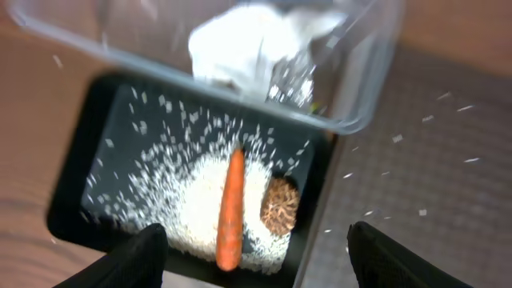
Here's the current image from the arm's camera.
Operator: Before I go further, how long is the orange carrot near (230, 209)? (Unit: inches)
Robot: 5.5 inches
Operator: Judging from the image, how far is the orange carrot near (230, 209) from the crumpled white napkin near (239, 40)? (Unit: inches)
Robot: 7.4 inches
Operator: need width of the orange carrot near (230, 209)
(Unit: inches)
Robot: 1.0 inches
